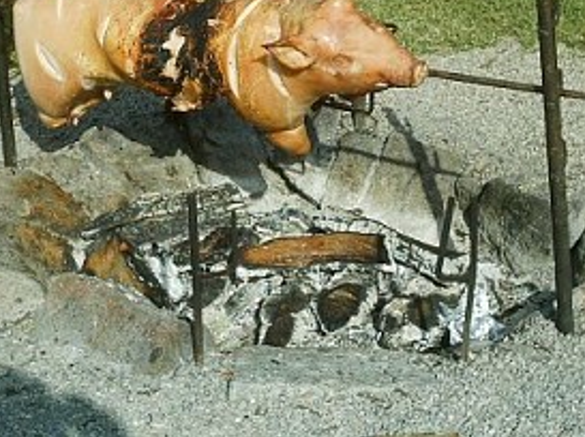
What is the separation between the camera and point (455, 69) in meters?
6.88

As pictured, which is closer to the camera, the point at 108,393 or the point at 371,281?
the point at 108,393

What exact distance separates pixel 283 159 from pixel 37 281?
1382 millimetres

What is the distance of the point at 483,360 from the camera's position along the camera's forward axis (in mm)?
4546

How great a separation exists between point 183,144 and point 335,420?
6.45 feet

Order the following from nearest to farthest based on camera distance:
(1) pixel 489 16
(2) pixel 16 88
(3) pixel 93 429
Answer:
(3) pixel 93 429, (2) pixel 16 88, (1) pixel 489 16

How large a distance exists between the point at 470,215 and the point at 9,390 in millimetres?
1693

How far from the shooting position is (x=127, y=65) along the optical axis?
481 centimetres

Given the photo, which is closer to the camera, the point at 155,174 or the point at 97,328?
the point at 97,328

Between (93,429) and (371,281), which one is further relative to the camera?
(371,281)

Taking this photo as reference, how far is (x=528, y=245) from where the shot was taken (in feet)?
17.7

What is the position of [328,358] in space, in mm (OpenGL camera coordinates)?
(111, -426, -4667)

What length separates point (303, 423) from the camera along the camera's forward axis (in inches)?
169

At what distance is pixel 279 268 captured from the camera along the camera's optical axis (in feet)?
17.9

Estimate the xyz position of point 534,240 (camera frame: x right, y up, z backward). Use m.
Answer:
(0.85, -0.08, -5.38)

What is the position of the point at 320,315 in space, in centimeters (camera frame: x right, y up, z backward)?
(9, -33, -517)

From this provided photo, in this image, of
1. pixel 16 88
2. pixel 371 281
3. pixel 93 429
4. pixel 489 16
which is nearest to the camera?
pixel 93 429

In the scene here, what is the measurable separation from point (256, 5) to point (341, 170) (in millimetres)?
1422

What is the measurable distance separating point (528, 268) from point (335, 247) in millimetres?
692

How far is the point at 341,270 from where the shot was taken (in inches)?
213

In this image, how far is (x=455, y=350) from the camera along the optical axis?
15.6ft

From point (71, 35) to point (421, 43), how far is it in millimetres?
2670

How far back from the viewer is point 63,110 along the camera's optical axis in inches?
204
